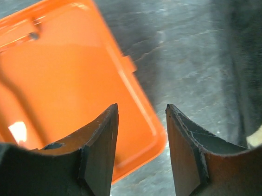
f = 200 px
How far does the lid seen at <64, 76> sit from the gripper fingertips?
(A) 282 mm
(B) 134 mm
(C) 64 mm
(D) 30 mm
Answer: B
